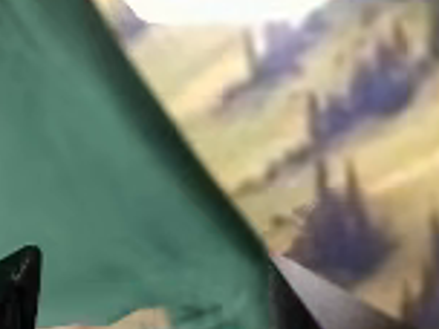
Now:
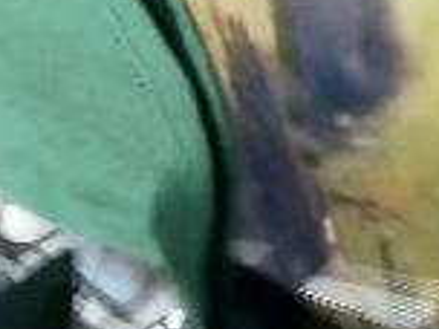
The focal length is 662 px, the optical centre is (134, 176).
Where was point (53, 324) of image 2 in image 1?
on the gripper
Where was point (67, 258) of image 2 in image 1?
on the gripper
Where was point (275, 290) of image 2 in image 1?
on the gripper
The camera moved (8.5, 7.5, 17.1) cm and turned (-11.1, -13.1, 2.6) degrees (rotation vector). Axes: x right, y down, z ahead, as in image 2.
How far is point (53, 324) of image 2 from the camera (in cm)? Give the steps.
In image 1: it moves with the camera, so can't triangulate
Depth by eye ≈ 13.6 cm
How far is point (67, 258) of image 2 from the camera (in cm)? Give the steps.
In image 1: it moves with the camera, so can't triangulate
Depth by eye ≈ 15.8 cm
